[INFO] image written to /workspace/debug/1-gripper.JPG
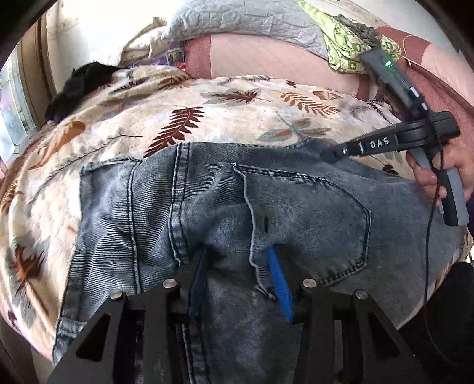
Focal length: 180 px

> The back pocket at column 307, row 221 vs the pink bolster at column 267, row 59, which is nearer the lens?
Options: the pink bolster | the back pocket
the back pocket
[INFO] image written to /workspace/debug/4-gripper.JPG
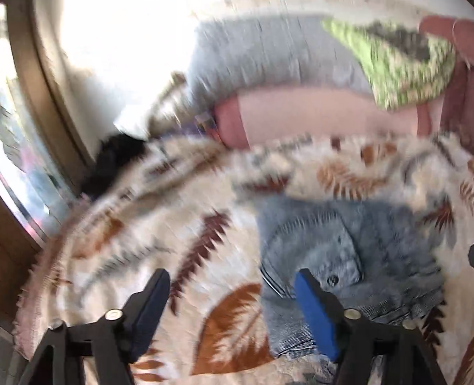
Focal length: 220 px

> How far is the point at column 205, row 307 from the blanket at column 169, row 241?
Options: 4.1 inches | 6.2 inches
6.2 inches
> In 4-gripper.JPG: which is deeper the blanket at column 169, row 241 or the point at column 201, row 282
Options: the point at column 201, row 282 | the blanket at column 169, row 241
the blanket at column 169, row 241
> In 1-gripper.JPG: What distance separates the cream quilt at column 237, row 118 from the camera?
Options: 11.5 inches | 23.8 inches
11.5 inches
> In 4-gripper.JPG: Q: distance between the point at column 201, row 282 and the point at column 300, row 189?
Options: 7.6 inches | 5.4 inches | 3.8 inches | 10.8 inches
10.8 inches
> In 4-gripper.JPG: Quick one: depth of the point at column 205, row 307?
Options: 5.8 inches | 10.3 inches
10.3 inches
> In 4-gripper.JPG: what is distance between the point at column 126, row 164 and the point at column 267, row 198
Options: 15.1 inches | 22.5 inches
22.5 inches
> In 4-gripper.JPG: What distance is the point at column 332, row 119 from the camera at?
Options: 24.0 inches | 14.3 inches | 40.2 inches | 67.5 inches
24.0 inches
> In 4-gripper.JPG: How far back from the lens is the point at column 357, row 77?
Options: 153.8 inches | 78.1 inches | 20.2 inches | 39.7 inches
20.2 inches
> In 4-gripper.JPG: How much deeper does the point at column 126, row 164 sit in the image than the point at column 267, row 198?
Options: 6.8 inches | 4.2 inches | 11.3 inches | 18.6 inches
11.3 inches
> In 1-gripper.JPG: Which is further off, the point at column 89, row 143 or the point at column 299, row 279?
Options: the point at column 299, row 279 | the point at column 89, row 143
the point at column 89, row 143
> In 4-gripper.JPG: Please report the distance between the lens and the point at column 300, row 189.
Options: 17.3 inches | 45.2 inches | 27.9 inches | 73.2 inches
17.3 inches
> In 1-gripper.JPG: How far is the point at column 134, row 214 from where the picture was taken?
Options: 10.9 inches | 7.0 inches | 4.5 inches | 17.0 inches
4.5 inches
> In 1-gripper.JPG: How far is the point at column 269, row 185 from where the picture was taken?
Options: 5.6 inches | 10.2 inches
5.6 inches
